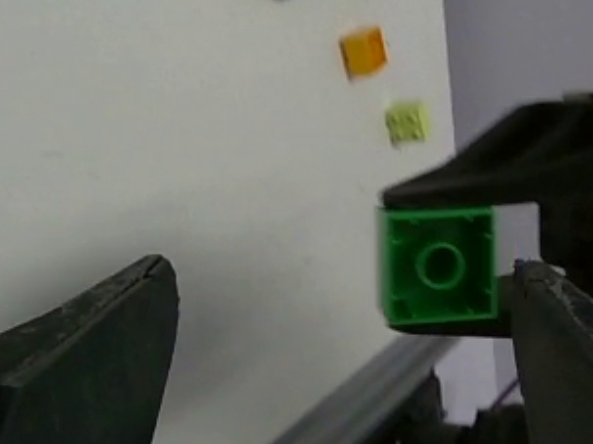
The real width of the green brick at (437, 255) is roughly 3.3 centimetres.
Measured from the camera, the green brick at (437, 255) is 21.9 centimetres away.
